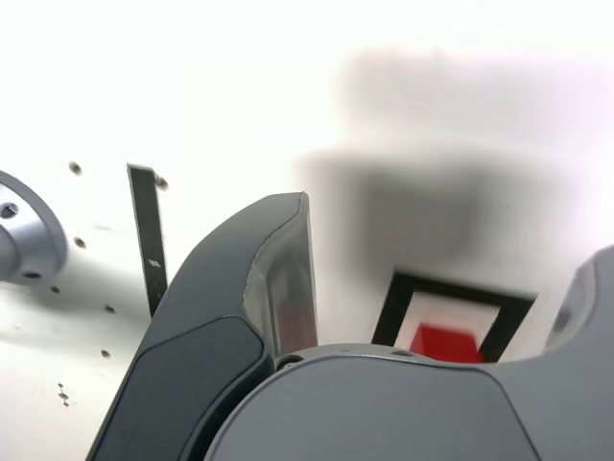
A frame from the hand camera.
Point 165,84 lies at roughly 21.9 centimeters from the camera.
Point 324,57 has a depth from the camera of 19.7 centimeters.
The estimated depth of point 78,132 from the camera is 24.5 centimeters.
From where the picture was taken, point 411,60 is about 19.1 centimeters away.
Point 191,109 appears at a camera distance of 22.4 centimeters.
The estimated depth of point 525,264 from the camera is 24.0 centimeters.
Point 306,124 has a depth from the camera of 21.7 centimeters.
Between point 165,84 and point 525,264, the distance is 25.0 centimeters.
